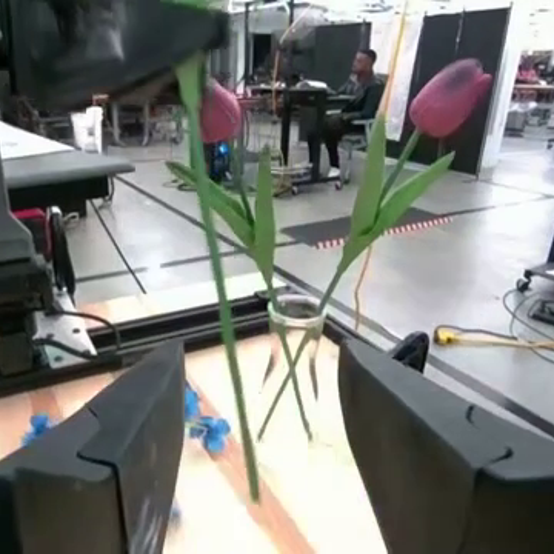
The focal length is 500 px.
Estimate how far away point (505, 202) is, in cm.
486.5
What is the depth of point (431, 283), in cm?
307.6
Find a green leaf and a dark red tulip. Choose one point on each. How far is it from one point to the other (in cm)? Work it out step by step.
Green leaf: pixel (265, 230), depth ~ 34.3 cm
Dark red tulip: pixel (443, 105), depth ~ 29.1 cm
Gap in the image plane ~ 12.1 cm
Depth gap = 34.3 - 29.1 = 5.2 cm
Straight-line distance = sqrt(gap in the image plane**2 + depth gap**2) = sqrt(12.1**2 + 5.2**2) = 13.2 cm
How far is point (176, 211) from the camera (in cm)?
458.1
